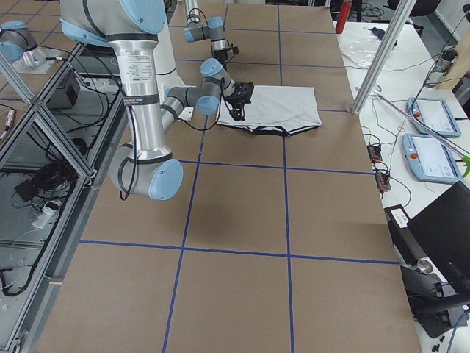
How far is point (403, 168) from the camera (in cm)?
136.6
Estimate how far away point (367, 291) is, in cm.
93.6
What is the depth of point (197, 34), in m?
1.49
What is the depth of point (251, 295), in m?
0.93
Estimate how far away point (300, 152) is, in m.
1.29
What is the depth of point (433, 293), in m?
0.99
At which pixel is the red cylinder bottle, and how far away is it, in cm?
(344, 11), 199.1 cm
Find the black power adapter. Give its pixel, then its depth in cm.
(26, 190), 198.1 cm
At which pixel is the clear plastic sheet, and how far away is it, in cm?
(363, 48), 197.3 cm
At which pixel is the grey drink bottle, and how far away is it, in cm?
(449, 56), 158.3 cm
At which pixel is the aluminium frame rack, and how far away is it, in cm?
(60, 143), 179.7 cm
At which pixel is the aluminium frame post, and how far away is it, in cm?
(405, 12), 101.2 cm
